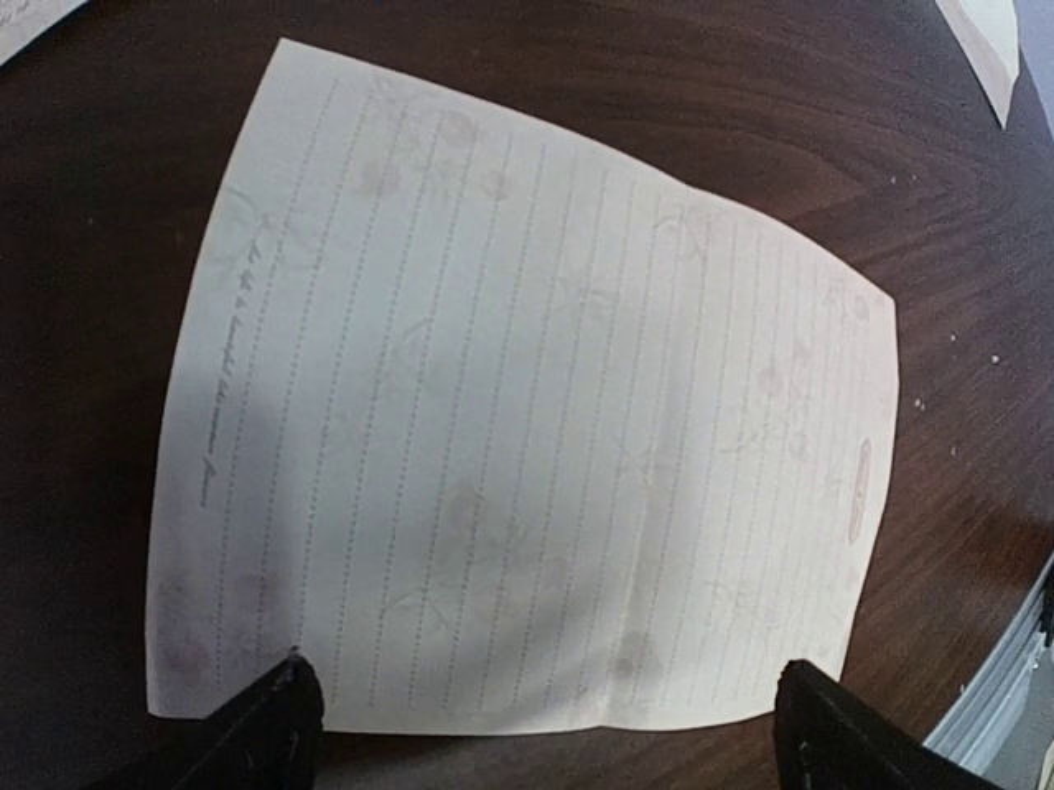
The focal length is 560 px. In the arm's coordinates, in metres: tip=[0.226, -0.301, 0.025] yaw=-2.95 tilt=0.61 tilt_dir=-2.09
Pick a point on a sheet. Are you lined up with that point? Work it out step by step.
Sheet: pixel (529, 427)
Spot straight below the gripper: (506, 657)
Error right in the image ≈ 0.005 m
Error up in the image ≈ 0.051 m
Image right, in the arm's axes = (cos(yaw), sin(yaw)) = (cos(-2.95), sin(-2.95)) = (-0.982, -0.190)
Image up, in the arm's axes = (-sin(yaw), cos(yaw)) = (0.190, -0.982)
Move = error right · image right + error up · image up = 0.005 · (-0.982, -0.190) + 0.051 · (0.190, -0.982) = (0.005, -0.051) m
Target = tip + move = (0.226, -0.301) + (0.005, -0.051) = (0.231, -0.352) m
Length of the move = √(0.005² + (-0.051)²) = 0.051 m
Lined up (within 0.02 m)? 0.051 ≥ 0.02, so no
